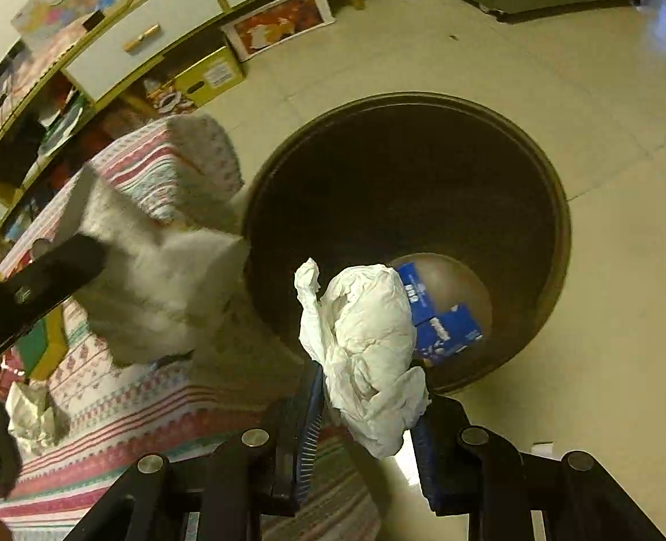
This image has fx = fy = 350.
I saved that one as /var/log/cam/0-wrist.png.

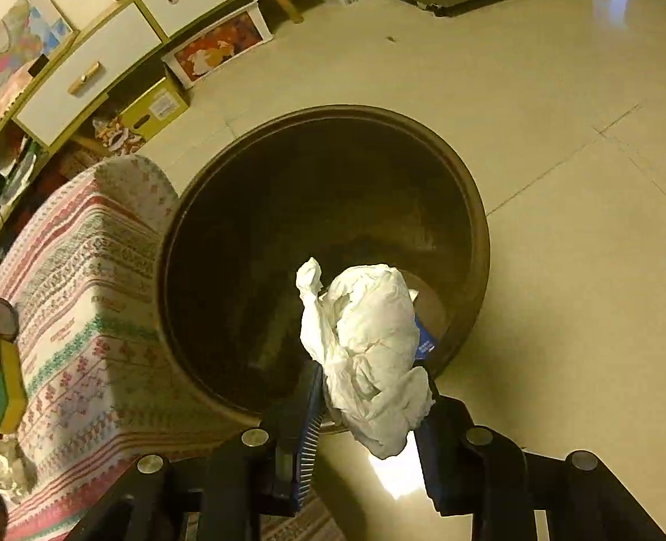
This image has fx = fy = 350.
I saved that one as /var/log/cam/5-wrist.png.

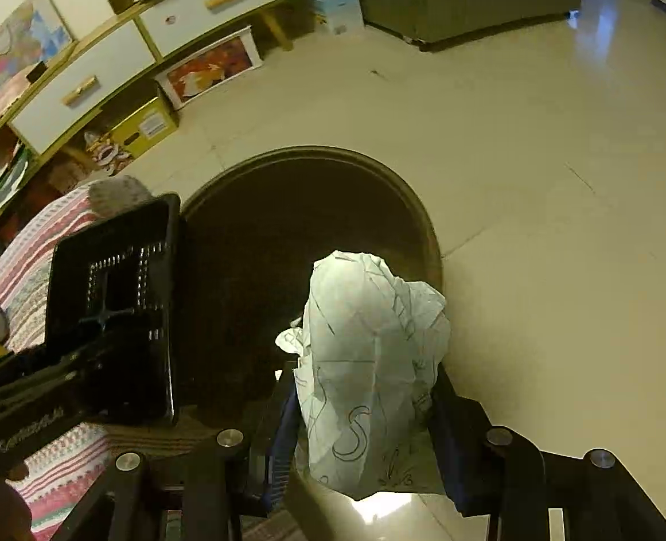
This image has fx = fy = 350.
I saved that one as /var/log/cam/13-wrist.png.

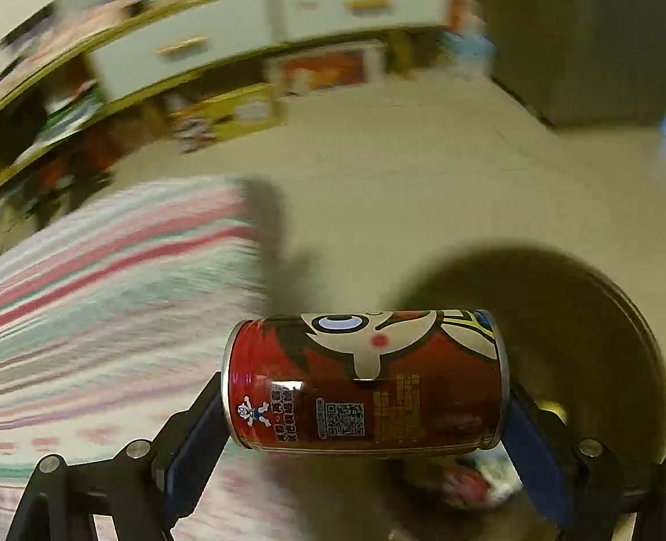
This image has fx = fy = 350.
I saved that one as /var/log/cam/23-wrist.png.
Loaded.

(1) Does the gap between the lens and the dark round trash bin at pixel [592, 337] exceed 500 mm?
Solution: nope
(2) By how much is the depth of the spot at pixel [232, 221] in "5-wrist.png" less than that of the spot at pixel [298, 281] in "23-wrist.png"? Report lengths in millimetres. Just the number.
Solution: 280
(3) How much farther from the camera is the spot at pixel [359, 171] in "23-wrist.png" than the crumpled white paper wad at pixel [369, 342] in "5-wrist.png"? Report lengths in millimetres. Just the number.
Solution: 640
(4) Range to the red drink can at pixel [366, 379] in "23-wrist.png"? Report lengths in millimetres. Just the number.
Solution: 91
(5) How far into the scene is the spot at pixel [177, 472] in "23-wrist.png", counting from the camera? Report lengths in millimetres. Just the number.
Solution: 66
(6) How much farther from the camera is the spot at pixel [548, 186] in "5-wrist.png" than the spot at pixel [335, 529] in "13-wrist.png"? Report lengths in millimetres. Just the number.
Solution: 90
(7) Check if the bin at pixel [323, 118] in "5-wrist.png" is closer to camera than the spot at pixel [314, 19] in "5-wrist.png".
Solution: yep
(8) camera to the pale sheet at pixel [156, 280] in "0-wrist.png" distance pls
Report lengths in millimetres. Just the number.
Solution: 140
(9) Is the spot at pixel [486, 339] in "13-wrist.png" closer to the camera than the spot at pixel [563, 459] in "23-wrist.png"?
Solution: nope
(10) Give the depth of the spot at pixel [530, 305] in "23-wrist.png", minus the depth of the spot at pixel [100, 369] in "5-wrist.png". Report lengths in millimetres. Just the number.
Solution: 70
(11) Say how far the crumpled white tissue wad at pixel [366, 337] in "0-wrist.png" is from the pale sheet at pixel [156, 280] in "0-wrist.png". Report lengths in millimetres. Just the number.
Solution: 94
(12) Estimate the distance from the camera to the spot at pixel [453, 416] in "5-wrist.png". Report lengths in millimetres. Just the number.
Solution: 87
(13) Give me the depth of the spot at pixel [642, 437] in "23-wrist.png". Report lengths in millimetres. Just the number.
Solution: 169
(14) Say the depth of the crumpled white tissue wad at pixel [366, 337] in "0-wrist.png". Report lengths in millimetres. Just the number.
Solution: 108
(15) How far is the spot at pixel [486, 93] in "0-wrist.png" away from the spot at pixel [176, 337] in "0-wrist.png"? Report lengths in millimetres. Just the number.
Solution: 737
